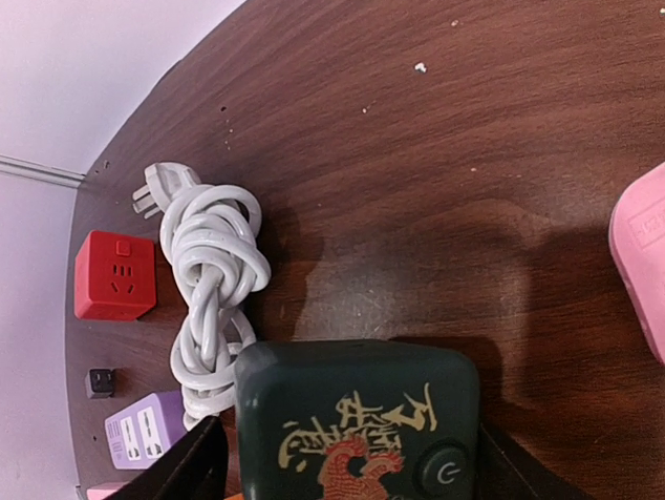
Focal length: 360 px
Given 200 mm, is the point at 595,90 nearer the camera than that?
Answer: Yes
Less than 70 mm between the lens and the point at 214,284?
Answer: No
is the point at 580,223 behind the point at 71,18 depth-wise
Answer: No
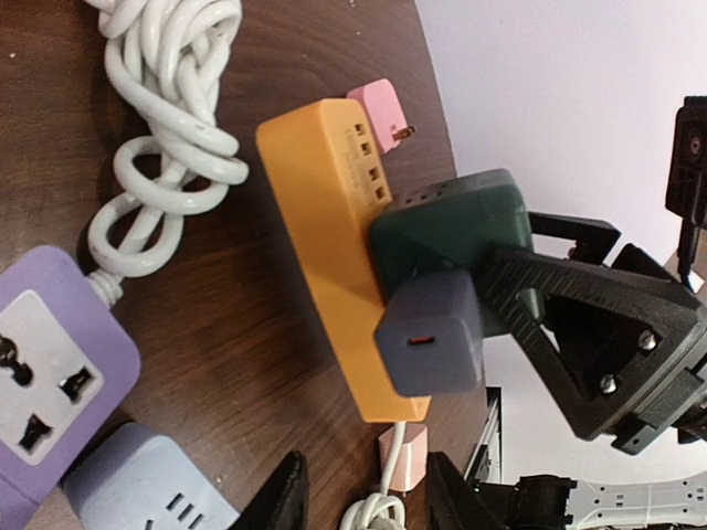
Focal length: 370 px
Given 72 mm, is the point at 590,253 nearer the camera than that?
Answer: No
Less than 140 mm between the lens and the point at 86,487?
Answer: Yes
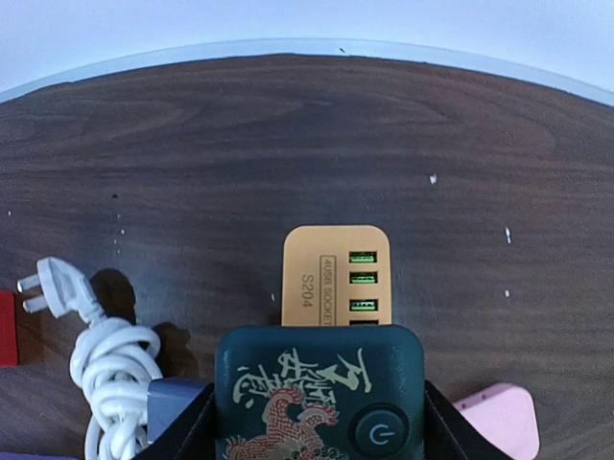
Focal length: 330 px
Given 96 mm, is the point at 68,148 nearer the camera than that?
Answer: No
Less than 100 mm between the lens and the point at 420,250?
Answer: No
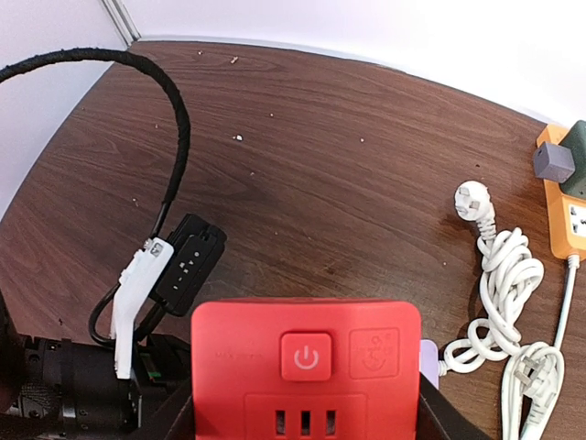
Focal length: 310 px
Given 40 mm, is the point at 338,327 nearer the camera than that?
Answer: No
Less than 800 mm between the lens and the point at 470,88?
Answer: Yes
